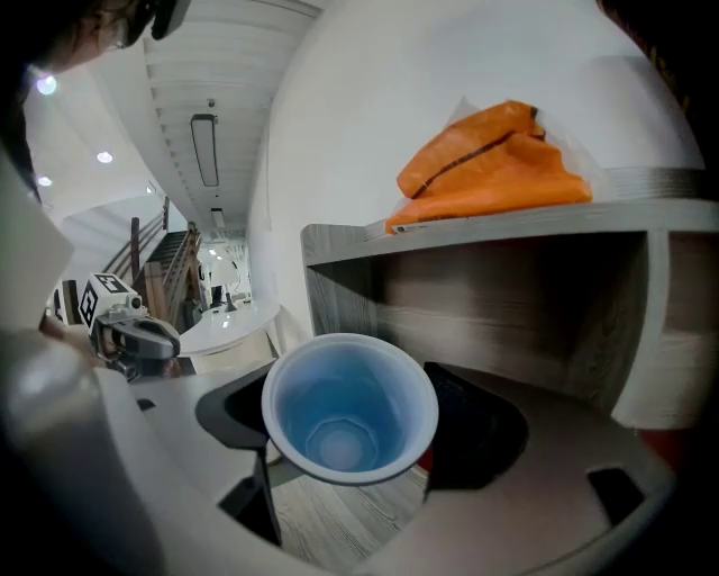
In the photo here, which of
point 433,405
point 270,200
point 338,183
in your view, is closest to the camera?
point 433,405

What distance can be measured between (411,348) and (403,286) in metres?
0.11

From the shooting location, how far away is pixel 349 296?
0.30 metres

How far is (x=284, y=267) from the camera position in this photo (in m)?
0.88

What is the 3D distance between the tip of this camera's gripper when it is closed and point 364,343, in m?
0.02

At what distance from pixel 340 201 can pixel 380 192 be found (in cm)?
13.0

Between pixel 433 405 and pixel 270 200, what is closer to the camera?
pixel 433 405

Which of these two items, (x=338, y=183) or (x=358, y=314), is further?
(x=338, y=183)

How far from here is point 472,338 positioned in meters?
0.19

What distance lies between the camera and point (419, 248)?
0.316ft

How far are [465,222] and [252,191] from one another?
8.954ft

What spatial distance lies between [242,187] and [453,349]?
3.52m

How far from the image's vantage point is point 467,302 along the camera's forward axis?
0.19 m

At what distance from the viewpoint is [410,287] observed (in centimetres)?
26.0

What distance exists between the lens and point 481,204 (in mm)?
80

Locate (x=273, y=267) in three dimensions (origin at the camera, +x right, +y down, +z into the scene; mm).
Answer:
(-608, -122, 1147)

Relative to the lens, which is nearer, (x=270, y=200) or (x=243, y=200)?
(x=270, y=200)

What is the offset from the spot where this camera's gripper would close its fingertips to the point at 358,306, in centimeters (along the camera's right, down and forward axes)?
(0.9, -1.2, 20.1)

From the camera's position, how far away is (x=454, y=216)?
0.319 ft

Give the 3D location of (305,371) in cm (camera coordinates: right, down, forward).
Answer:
(-3.1, 5.2, 9.1)

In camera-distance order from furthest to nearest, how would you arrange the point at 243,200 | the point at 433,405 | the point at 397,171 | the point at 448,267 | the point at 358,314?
1. the point at 243,200
2. the point at 358,314
3. the point at 397,171
4. the point at 448,267
5. the point at 433,405

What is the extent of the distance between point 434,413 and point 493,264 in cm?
17.2

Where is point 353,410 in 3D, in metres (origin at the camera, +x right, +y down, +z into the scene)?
(-0.003, 0.090, 0.105)

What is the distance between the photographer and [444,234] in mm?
82

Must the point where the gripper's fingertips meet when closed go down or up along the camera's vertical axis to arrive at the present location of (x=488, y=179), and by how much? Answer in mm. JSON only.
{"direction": "up", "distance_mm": 124}

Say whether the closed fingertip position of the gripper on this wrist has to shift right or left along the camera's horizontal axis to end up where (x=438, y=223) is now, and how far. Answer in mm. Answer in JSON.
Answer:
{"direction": "right", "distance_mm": 64}

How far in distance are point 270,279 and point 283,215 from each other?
2.363ft
